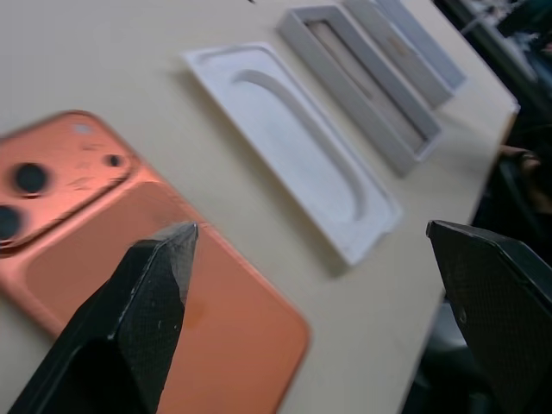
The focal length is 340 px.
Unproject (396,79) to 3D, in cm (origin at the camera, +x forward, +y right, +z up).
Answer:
(34.0, 12.3, 13.0)

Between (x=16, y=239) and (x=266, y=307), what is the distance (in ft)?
0.342

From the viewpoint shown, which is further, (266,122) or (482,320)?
(266,122)

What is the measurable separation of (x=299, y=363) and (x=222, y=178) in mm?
101

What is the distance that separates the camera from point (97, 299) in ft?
0.202

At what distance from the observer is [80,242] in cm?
13.6

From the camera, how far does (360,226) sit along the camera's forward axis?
218 millimetres

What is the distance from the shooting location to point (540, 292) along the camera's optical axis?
0.199 ft

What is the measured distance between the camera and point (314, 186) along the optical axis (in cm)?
21.6

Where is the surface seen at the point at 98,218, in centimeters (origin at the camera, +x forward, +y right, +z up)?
(14.2, -7.4, -0.4)

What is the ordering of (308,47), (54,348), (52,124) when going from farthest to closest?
(308,47) → (52,124) → (54,348)

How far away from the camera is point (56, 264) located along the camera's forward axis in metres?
0.129

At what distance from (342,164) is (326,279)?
0.088 meters

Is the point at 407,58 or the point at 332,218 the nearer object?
the point at 332,218

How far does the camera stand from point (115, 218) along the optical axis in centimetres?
14.5

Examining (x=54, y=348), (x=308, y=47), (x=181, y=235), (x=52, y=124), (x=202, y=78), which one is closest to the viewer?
(x=54, y=348)

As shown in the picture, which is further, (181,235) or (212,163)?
(212,163)

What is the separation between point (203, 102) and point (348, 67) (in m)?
0.179

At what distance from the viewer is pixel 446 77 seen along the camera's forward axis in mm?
427

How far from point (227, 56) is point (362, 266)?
0.164m

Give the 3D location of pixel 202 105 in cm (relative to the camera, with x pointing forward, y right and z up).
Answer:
(20.1, -4.3, 6.1)

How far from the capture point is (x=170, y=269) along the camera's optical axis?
3.06 inches

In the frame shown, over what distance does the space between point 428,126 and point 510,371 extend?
309 mm
